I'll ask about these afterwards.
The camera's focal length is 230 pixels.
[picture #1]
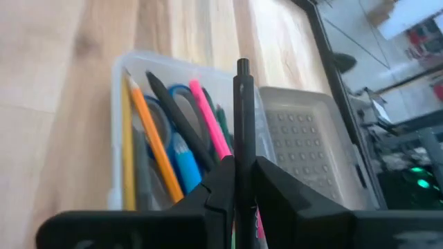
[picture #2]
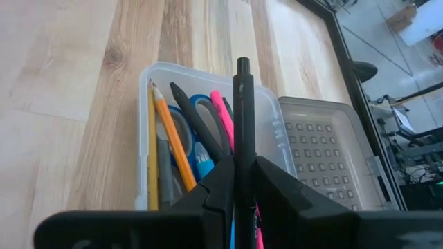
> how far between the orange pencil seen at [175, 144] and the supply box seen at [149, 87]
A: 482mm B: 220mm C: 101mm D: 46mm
D: 46mm
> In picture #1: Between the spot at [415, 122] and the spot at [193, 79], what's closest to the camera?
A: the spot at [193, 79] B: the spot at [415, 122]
A: the spot at [193, 79]
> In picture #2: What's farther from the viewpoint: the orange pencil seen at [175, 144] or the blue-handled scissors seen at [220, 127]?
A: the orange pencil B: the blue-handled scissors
B: the blue-handled scissors
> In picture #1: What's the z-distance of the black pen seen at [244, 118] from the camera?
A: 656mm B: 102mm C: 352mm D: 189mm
B: 102mm
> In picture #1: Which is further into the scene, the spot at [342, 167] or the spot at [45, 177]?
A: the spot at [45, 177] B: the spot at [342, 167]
B: the spot at [342, 167]
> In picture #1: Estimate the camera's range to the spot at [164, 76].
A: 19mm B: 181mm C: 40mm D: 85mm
B: 181mm
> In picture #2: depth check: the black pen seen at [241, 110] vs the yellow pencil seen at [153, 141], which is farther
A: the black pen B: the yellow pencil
B: the yellow pencil
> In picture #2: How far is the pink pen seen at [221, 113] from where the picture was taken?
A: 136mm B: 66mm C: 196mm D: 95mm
C: 196mm
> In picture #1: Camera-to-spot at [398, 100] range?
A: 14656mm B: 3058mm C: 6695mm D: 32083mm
B: 3058mm
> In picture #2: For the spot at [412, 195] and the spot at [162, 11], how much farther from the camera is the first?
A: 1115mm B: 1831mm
B: 1831mm
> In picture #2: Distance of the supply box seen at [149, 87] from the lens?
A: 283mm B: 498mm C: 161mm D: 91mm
C: 161mm
